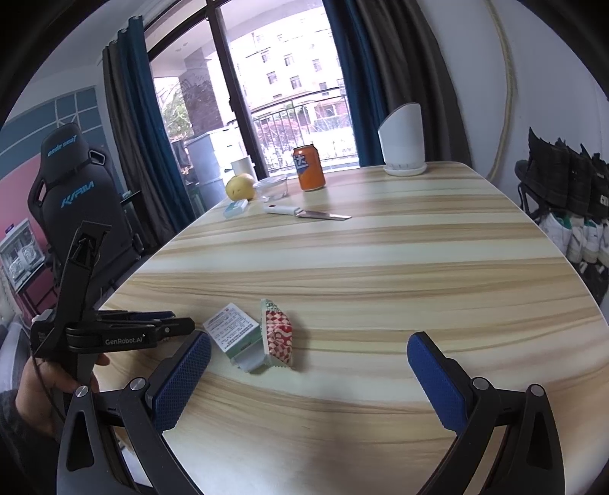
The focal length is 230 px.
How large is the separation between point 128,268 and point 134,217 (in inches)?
44.57

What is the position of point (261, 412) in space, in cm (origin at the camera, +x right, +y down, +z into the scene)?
(-3.5, 10.6, 14.1)

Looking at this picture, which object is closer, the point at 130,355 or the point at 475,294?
the point at 475,294

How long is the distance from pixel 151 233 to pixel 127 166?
2.406 feet

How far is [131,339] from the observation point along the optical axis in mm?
138

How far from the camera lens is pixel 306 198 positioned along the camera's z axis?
0.512 meters

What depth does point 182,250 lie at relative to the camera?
45.4cm

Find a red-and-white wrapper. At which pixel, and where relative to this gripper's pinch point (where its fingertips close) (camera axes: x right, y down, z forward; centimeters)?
(279, 335), offset (-2.4, 1.7, 4.1)

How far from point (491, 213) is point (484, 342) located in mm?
250

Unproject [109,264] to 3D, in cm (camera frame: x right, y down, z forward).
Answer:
(-113.9, 0.1, 96.8)

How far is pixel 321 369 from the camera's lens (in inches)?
6.42

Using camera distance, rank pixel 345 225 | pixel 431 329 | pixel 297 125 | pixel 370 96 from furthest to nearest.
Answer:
pixel 297 125 → pixel 370 96 → pixel 345 225 → pixel 431 329

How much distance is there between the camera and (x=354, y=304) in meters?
0.212

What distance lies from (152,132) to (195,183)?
770mm

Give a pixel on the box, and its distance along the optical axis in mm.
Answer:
[232, 329], 196 mm

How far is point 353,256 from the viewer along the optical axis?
279mm

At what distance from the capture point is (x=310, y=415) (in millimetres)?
133

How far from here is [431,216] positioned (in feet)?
1.029

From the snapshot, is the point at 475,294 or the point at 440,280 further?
the point at 440,280

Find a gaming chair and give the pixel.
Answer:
(72, 198)
